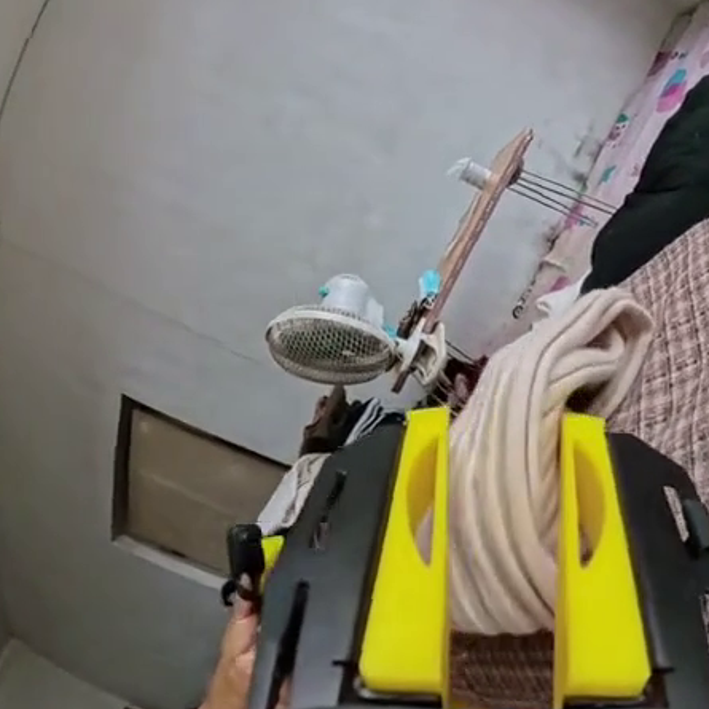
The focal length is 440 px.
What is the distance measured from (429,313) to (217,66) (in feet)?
4.805

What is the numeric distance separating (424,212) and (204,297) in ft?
3.335

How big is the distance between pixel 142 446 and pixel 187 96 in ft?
5.620

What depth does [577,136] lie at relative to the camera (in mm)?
1654

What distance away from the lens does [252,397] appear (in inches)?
84.36

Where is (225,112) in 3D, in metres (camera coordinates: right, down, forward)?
(-0.583, -0.991, 1.745)

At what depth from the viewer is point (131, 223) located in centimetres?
192.3

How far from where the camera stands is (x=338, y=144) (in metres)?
1.755

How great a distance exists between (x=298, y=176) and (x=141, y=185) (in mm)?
718

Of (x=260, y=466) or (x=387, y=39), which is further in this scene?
(x=260, y=466)

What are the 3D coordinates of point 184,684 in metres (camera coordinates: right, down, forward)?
(-1.605, 2.566, 3.016)

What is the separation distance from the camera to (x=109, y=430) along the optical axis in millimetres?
2281

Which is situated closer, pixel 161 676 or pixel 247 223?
pixel 247 223

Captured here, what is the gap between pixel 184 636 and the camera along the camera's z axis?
2792 millimetres

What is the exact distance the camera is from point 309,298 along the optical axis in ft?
6.425

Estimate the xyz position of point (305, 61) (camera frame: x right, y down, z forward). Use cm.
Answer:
(-26.9, -118.1, 166.0)

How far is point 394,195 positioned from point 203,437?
1.504 meters

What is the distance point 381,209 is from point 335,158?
284mm

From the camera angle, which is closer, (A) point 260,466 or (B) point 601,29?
(B) point 601,29

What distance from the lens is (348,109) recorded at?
171.0 cm

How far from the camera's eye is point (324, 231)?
186.9 cm
